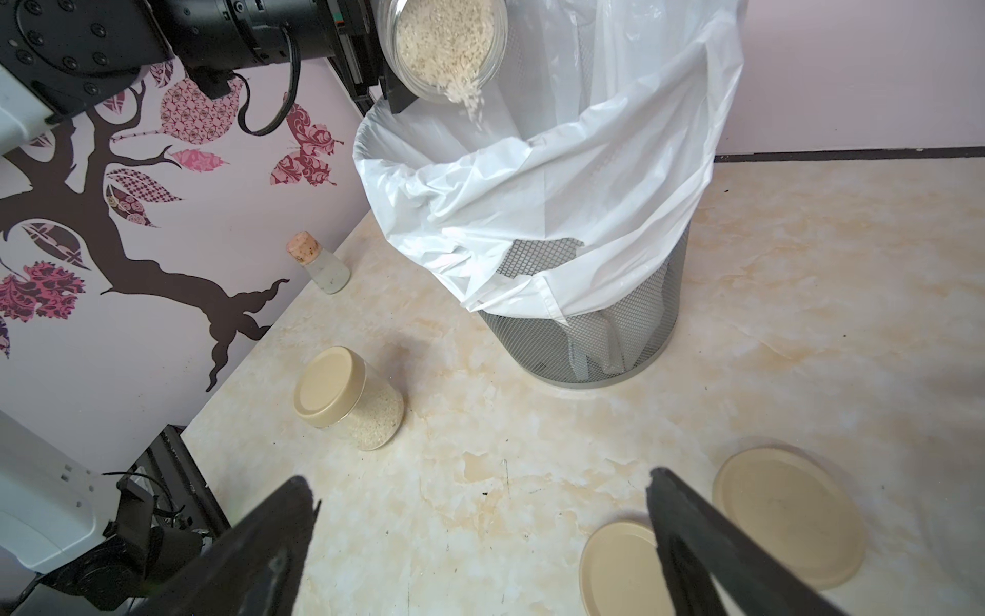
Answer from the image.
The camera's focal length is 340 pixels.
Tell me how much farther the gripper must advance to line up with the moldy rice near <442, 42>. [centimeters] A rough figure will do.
The moldy rice near <442, 42> is 22 cm ahead.
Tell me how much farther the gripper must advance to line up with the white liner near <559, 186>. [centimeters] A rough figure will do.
The white liner near <559, 186> is 12 cm ahead.
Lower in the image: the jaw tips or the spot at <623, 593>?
In the image, the spot at <623, 593> appears lower than the jaw tips.
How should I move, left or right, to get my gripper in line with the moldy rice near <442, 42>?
The moldy rice near <442, 42>? left.
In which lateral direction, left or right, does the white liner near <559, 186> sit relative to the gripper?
My answer: right.
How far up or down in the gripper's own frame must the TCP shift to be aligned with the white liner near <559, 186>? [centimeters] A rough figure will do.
Go 6 cm up.
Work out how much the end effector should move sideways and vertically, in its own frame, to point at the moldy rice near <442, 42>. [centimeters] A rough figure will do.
It's 3 cm left and 13 cm up.
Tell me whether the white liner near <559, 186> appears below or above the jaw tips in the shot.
The white liner near <559, 186> appears above the jaw tips in the shot.
